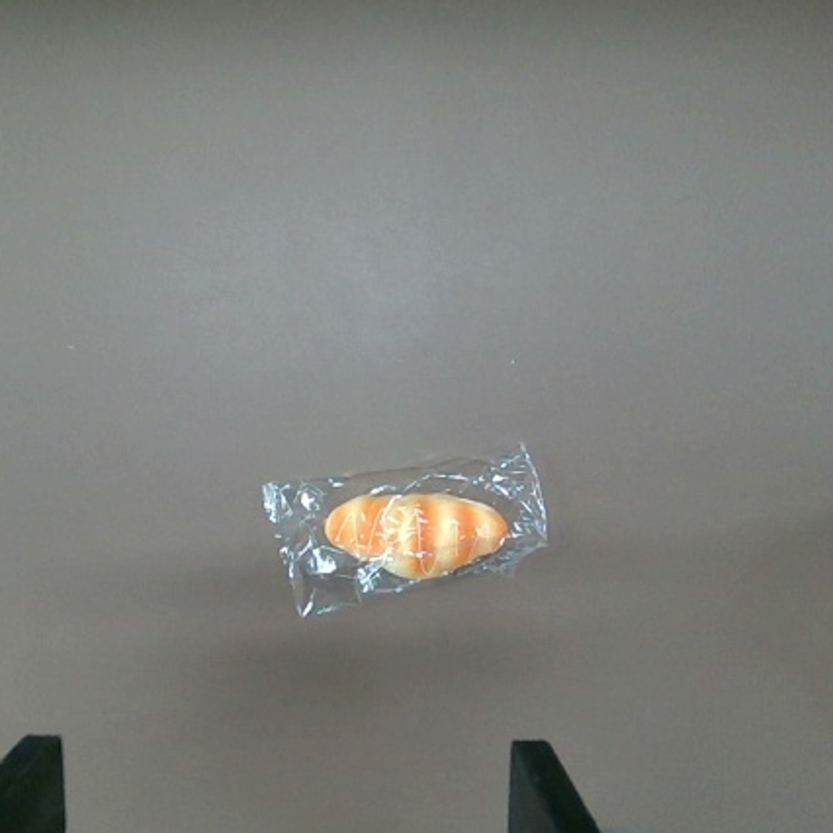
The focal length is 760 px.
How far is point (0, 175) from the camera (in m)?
0.549
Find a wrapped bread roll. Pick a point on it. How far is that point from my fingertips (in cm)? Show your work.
Where the fingertips would meet: pixel (281, 712), depth ≈ 16.3 cm
Wrapped bread roll: pixel (413, 534), depth ≈ 55.0 cm
Forward = object depth - fingertip depth = 55.0 - 16.3 = 38.7 cm
Right of the fingertips ≈ 6.7 cm
Down from the fingertips ≈ -0.5 cm
Straight-line distance = √(forward² + right² + down²) = √(38.7² + 6.7² + (-0.5)²) = 39.3 cm
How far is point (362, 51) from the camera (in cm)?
53.3
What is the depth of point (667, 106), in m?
0.532
